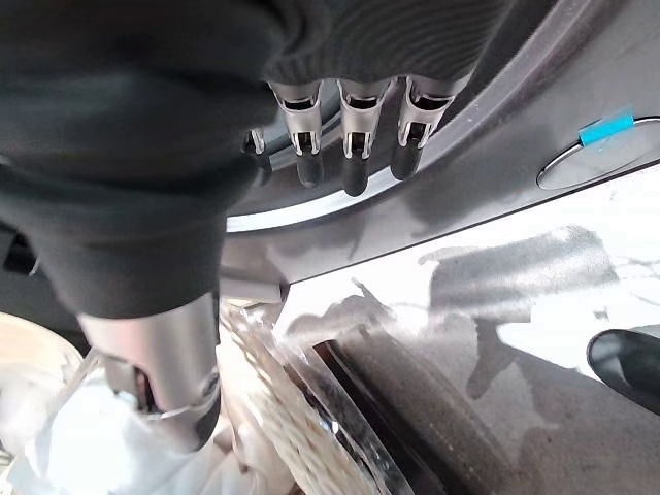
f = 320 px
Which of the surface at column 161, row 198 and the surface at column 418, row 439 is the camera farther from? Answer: surface at column 418, row 439
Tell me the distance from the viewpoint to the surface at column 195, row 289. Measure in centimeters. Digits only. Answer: 6.9
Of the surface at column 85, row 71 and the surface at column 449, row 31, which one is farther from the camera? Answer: surface at column 449, row 31
